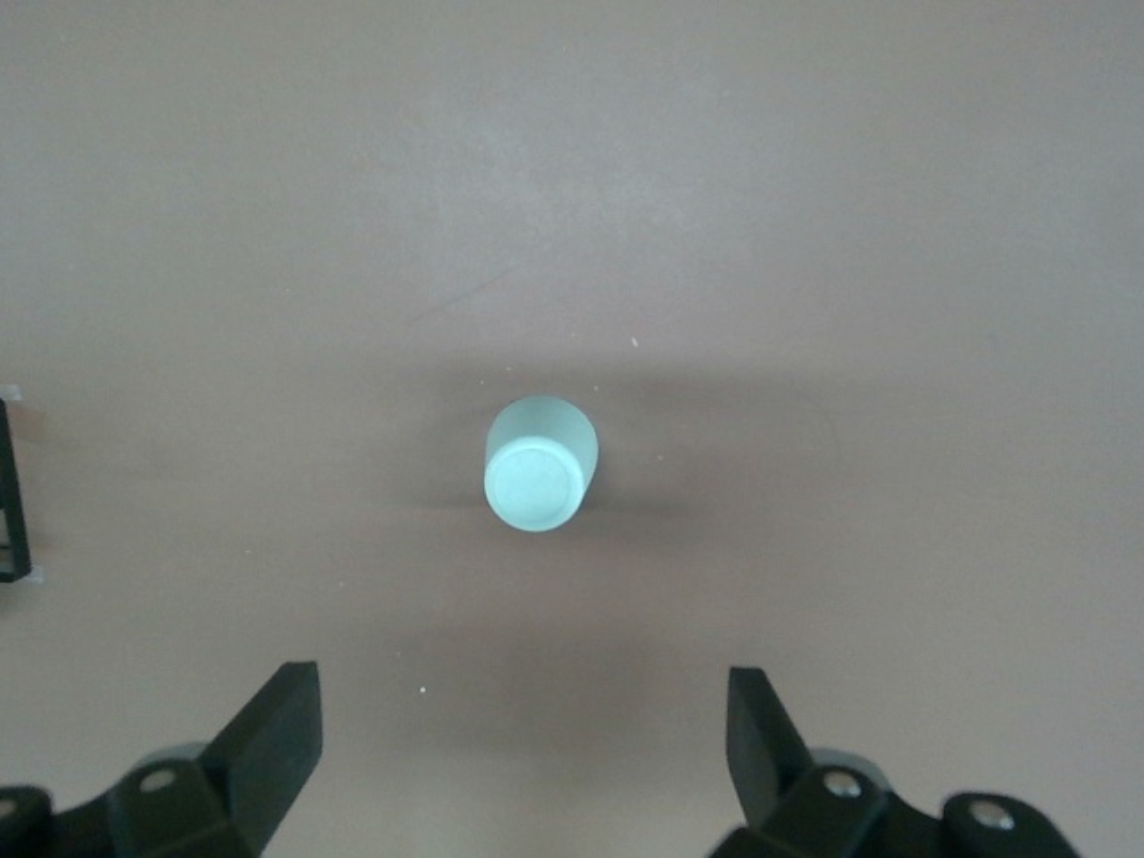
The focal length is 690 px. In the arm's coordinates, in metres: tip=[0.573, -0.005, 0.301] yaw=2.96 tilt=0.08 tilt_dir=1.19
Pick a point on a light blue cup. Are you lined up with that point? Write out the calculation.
Light blue cup: pixel (542, 451)
Going straight down, the gripper lands at: (559, 459)
Offset right in the picture ~ -0.009 m
Offset up in the picture ~ 0.004 m
Picture right, in the arm's axes = (cos(yaw), sin(yaw)) = (cos(2.96), sin(2.96)) = (-0.984, 0.181)
Picture up, in the arm's axes = (-sin(yaw), cos(yaw)) = (-0.181, -0.984)
Move = offset right * picture right + offset up * picture up = -0.009 * (-0.984, 0.181) + 0.004 * (-0.181, -0.984) = (0.008, -0.006) m
Goal = tip + move = (0.573, -0.005) + (0.008, -0.006) = (0.581, -0.011) m
Length of the move = sqrt(0.008**2 + (-0.006)**2) = 0.010 m
Lined up (within 0.02 m)? 0.010 < 0.02, so yes
